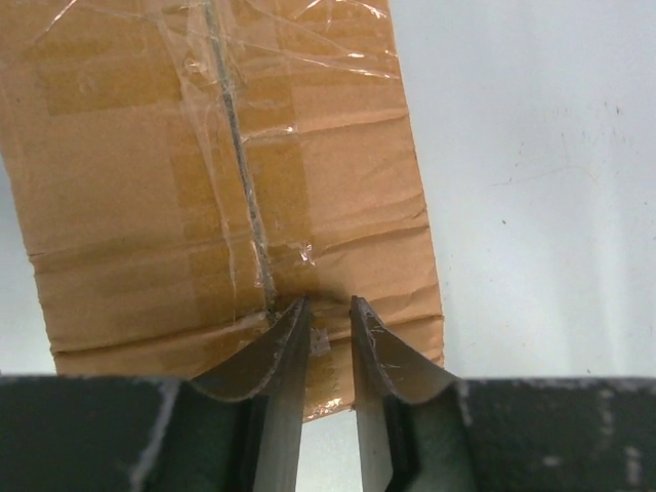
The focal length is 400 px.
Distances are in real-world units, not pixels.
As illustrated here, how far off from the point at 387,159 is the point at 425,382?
0.088 meters

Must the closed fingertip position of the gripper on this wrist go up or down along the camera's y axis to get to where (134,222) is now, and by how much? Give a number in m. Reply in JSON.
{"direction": "up", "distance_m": 0.027}

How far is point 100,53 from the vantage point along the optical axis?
0.125 m

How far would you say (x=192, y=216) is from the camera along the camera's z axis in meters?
0.126

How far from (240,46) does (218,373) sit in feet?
0.329

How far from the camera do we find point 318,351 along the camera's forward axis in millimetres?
137

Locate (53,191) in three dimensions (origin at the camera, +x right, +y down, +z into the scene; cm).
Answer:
(-8.0, -1.9, 12.0)

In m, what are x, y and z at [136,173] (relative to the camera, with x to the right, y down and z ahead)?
(-0.057, -0.024, 0.123)

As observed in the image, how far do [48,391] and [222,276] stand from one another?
9.4cm

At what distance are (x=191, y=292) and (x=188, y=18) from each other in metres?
0.084

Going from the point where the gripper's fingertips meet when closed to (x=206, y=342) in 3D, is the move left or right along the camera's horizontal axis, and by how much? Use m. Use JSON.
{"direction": "left", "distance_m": 0.036}

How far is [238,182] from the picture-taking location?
0.428 feet

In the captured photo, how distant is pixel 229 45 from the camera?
0.127m

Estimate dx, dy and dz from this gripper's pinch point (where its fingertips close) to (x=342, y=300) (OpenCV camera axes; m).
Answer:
(0.008, -0.001, -0.009)

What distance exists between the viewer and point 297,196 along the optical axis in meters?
0.136

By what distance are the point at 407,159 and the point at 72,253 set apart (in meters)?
0.111

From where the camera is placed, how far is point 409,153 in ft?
0.470

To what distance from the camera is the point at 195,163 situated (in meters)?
0.128

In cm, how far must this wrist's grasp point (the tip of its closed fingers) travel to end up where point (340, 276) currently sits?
1.5

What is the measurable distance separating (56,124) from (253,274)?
74 millimetres

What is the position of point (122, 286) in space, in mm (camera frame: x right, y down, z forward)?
(-61, 10, 123)

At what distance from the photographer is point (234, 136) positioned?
0.132 metres
